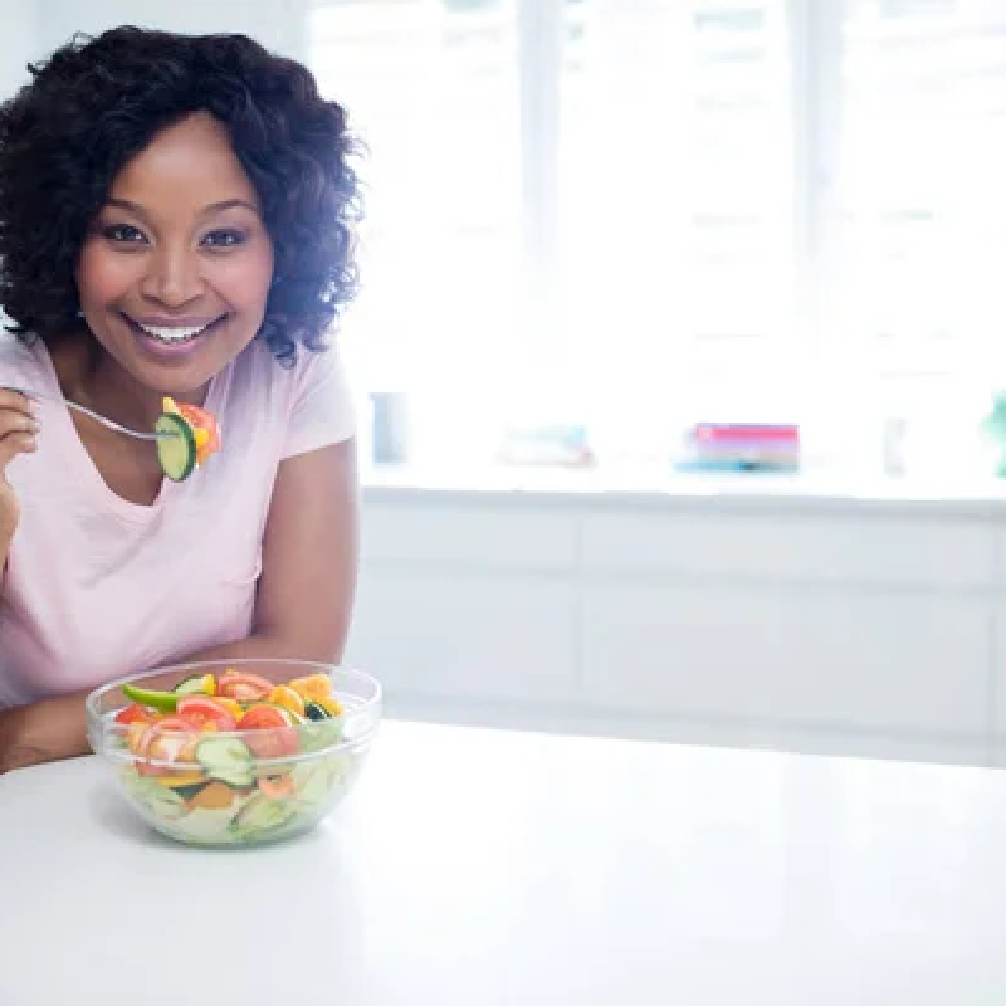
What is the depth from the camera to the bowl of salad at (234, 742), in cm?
97.1
